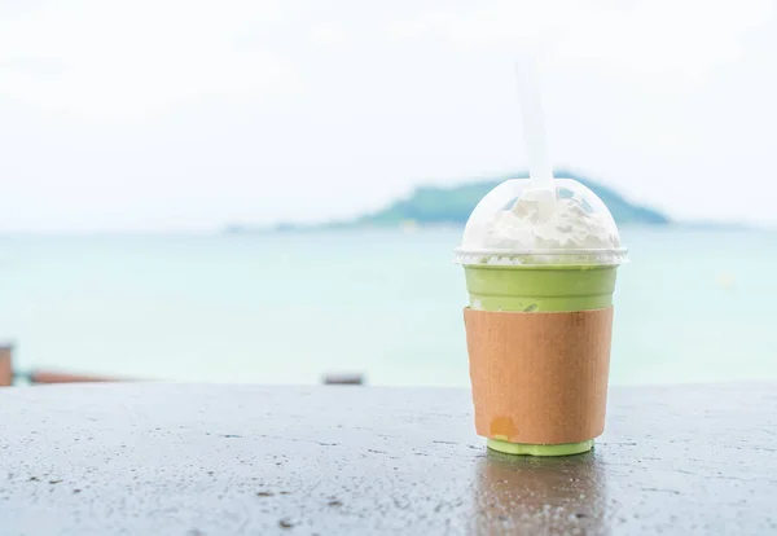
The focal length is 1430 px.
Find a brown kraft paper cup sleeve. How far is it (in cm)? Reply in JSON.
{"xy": [539, 374], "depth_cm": 84.5}
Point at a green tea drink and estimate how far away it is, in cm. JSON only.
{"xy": [540, 266], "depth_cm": 83.5}
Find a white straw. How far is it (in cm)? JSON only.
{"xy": [534, 124], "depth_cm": 86.9}
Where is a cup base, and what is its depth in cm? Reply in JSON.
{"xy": [539, 448], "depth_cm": 84.7}
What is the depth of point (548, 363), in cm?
84.4
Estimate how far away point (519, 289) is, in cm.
84.3
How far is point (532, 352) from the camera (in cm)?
84.4
